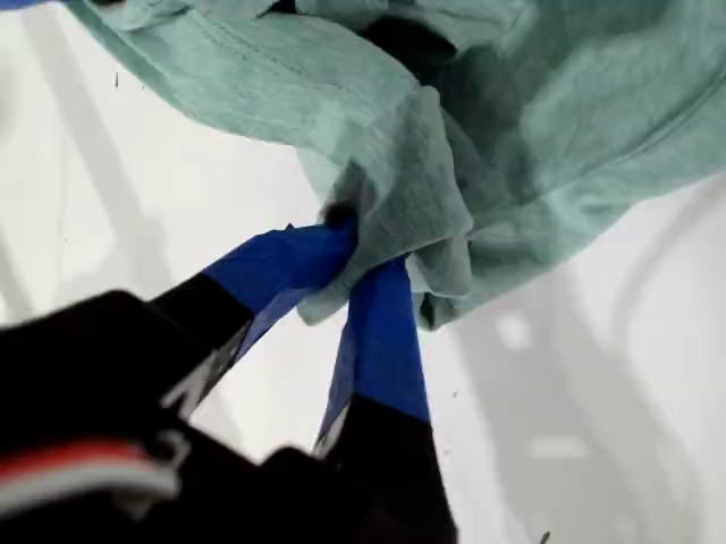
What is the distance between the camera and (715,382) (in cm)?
18.7

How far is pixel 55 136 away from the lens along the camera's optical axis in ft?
1.07

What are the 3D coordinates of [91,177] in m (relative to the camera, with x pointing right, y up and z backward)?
(-0.153, 0.054, -0.320)

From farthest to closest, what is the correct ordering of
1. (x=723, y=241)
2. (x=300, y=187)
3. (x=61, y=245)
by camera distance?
(x=61, y=245) > (x=300, y=187) > (x=723, y=241)

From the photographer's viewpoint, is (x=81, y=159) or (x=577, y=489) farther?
(x=81, y=159)

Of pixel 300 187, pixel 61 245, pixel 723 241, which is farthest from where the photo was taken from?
pixel 61 245

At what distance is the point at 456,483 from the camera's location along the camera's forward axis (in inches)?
9.95

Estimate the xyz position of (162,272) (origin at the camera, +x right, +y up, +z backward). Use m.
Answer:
(-0.111, 0.000, -0.314)

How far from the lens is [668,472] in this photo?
203mm

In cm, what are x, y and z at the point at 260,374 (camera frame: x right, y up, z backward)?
(-5.3, -5.5, -29.9)

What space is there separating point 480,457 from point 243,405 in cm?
13.7

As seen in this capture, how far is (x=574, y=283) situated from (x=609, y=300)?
1.3cm

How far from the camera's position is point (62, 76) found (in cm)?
30.6

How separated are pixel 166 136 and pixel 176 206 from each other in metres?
0.04

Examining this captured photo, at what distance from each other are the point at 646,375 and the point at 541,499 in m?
0.07

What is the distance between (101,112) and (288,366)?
168mm

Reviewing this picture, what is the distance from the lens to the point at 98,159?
0.31 m

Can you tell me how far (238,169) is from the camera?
0.864 ft

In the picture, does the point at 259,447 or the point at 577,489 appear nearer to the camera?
the point at 577,489

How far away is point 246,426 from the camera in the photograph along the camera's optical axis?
0.32 meters

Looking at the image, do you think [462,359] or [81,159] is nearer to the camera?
[462,359]

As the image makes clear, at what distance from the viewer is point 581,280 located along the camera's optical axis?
0.651ft

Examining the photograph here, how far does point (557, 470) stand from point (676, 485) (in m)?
0.04
